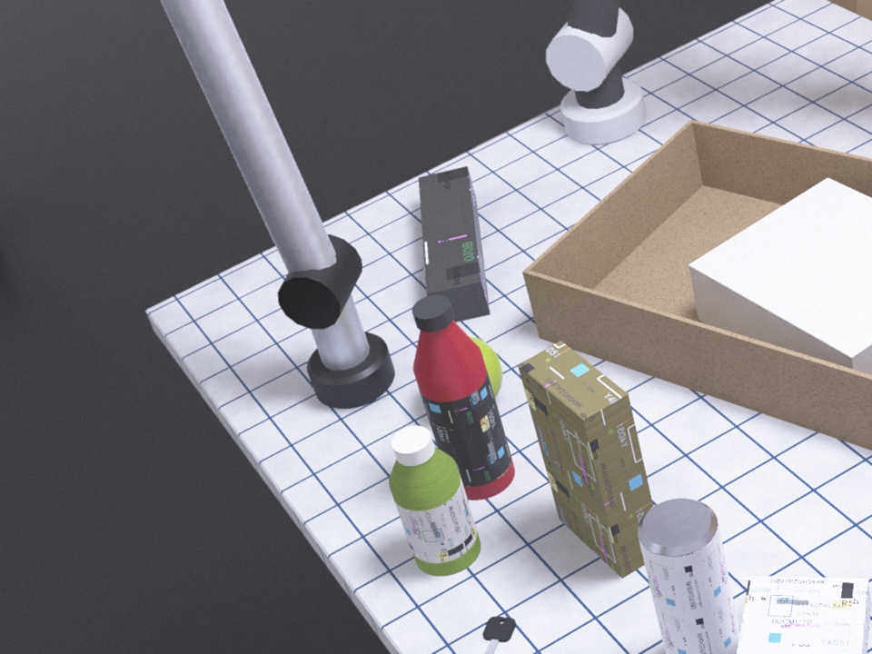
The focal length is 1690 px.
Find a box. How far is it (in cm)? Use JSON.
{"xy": [797, 278], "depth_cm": 139.5}
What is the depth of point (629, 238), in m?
1.578
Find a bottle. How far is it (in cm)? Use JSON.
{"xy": [460, 401], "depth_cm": 130.9}
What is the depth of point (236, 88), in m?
1.334
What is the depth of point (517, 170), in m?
1.756
